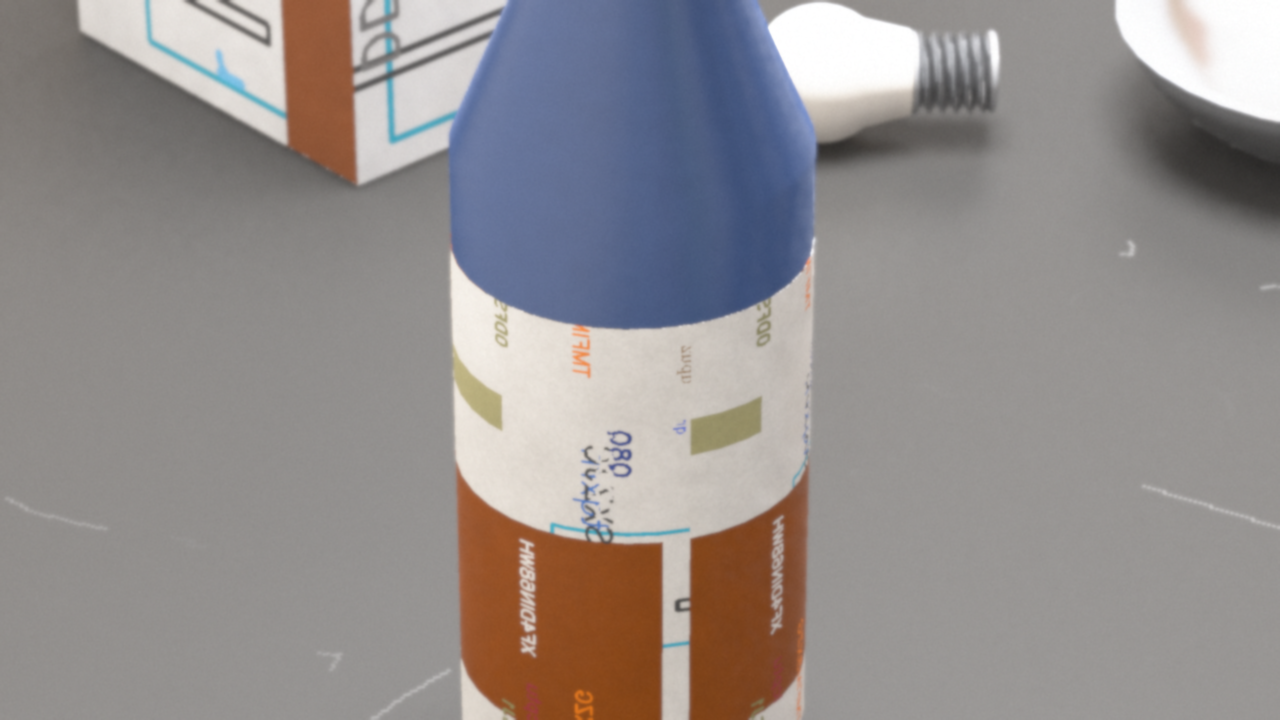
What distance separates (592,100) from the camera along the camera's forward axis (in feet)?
2.06

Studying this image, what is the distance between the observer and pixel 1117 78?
91.8 centimetres

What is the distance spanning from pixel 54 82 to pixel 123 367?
11.5 centimetres

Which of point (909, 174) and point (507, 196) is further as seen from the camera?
point (909, 174)

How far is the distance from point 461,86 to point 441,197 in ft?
0.08

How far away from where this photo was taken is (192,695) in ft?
2.40

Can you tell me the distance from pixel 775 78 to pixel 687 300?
34 millimetres

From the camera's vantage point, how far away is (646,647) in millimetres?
665

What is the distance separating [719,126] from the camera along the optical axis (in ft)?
2.07

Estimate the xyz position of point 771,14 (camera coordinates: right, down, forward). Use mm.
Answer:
(28, -73, 943)

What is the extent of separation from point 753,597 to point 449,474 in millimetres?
131

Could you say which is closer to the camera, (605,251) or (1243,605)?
(605,251)

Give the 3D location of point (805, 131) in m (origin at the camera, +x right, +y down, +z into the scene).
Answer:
(0.024, -0.033, 0.646)

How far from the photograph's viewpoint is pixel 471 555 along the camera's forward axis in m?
0.68

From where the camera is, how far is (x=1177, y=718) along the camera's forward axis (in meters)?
0.73

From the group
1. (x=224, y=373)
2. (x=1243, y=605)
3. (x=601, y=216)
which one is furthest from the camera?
(x=224, y=373)

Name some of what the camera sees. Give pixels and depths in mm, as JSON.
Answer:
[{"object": "bulb", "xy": [880, 69], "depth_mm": 880}]

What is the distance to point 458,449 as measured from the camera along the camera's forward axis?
0.67m
